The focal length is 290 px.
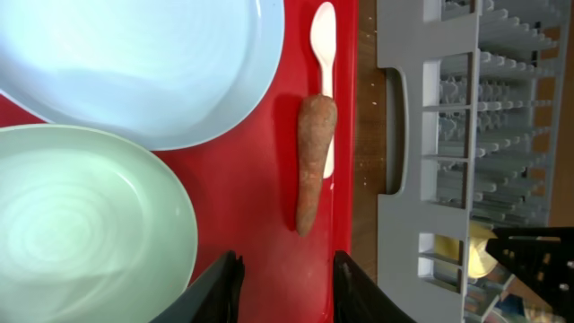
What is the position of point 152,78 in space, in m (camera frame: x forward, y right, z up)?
(0.183, -0.086, 0.053)

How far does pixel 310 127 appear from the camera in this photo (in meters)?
0.244

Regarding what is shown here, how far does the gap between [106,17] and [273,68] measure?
0.112m

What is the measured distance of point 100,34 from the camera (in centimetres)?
16.4

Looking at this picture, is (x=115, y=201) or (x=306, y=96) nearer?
(x=115, y=201)

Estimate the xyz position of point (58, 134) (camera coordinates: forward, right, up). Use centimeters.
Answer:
(13.6, -10.8, 1.4)

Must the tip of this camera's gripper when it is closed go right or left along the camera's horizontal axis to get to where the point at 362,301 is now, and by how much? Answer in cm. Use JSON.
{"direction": "right", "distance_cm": 1.7}

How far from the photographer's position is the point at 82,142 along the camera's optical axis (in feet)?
0.481

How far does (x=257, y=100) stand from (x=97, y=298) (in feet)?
0.525

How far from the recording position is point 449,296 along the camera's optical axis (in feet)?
1.046

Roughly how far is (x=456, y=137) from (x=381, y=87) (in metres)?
0.100

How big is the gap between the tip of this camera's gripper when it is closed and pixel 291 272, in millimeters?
194

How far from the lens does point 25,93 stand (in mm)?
143

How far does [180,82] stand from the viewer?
7.66 inches

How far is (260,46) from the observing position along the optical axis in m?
0.228

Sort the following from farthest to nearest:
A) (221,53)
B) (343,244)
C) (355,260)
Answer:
(355,260) > (343,244) > (221,53)

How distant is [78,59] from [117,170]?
0.211ft

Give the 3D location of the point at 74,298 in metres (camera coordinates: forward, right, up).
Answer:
(0.163, -0.121, -0.077)

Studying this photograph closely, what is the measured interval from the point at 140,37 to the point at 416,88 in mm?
262

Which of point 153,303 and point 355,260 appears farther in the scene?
point 355,260

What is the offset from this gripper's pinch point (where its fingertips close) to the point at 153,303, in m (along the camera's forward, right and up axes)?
(0.074, -0.078, -0.049)

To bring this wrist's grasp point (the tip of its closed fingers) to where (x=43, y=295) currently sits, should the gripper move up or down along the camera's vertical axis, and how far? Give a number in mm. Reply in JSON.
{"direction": "down", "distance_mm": 38}

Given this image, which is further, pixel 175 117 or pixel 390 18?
pixel 390 18

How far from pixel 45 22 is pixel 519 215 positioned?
793 millimetres

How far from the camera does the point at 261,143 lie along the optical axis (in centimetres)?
24.1

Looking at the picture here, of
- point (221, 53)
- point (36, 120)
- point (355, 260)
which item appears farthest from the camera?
point (355, 260)

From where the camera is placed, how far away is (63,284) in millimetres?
161
